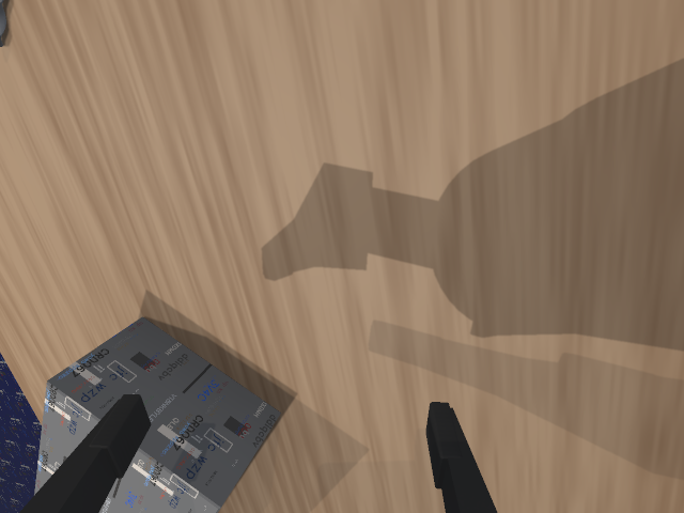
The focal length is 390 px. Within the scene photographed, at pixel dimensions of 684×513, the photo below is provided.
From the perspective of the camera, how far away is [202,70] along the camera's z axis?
158 millimetres

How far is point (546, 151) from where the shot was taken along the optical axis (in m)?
0.129

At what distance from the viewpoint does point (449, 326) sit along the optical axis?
16.6cm

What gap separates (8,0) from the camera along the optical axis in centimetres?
17.6

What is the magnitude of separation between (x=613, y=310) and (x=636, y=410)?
4.6cm

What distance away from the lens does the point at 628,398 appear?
15.3cm

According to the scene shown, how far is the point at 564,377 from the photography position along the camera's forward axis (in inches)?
6.23

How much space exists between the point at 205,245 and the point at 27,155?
11.4 cm

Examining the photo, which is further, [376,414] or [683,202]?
[376,414]

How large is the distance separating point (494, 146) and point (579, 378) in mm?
99

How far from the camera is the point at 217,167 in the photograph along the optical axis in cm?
17.4

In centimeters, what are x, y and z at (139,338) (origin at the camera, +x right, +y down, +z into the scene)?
(-11.3, 4.6, 21.8)

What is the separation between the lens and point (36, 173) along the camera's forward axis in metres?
0.213

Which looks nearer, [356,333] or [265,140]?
[265,140]

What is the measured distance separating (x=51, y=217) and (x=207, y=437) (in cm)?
15.3

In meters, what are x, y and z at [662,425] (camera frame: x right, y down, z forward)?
(0.125, 0.066, 0.153)

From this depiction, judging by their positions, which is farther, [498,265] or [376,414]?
[376,414]
